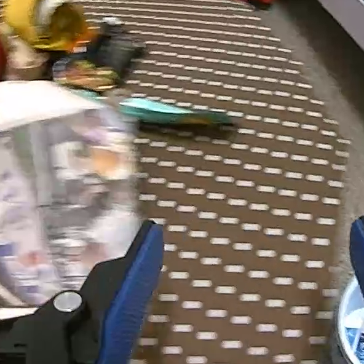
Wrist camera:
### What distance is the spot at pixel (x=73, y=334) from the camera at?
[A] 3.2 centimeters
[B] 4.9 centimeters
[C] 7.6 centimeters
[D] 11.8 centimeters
[C] 7.6 centimeters

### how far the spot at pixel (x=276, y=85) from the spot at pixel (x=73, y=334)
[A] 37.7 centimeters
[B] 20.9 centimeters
[B] 20.9 centimeters

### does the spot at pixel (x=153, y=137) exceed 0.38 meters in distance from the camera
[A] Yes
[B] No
[B] No

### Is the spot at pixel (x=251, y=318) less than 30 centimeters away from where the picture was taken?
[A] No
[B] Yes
[B] Yes

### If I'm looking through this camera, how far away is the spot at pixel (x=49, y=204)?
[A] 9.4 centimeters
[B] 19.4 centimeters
[B] 19.4 centimeters

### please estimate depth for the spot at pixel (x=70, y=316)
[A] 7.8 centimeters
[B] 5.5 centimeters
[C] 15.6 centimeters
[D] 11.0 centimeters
[A] 7.8 centimeters

